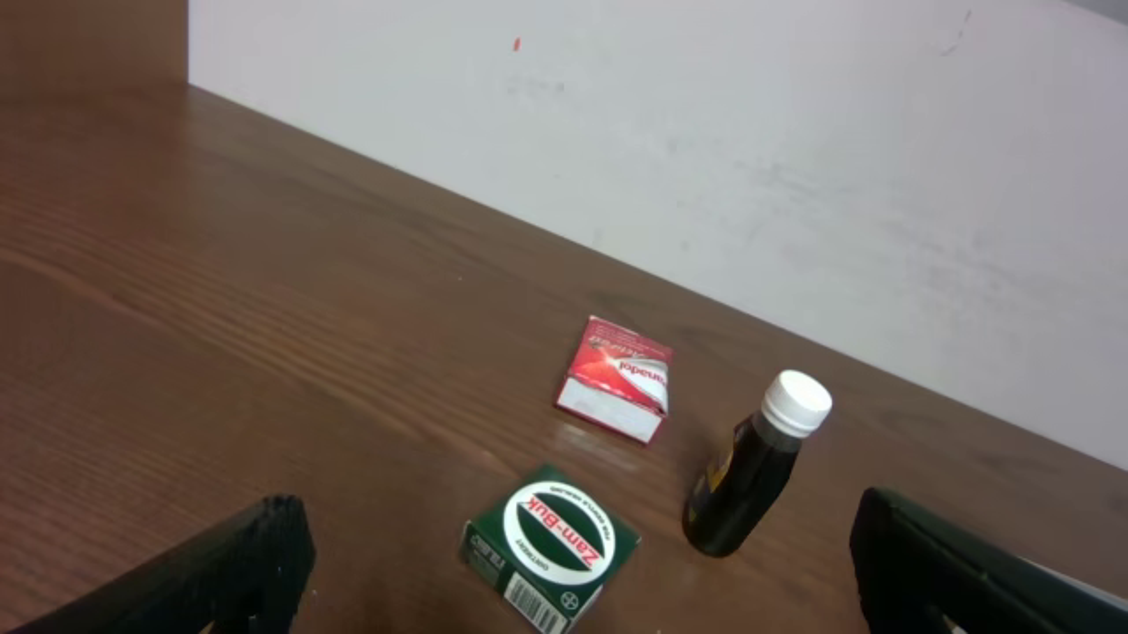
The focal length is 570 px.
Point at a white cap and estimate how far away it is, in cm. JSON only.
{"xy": [797, 397], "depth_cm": 27.7}
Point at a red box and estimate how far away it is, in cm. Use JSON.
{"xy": [612, 390], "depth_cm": 36.6}
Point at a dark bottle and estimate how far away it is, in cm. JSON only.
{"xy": [737, 486], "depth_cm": 29.9}
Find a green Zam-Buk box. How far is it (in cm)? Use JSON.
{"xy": [547, 545], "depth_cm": 25.8}
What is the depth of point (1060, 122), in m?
0.467
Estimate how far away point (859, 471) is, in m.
0.439
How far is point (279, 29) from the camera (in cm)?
57.5
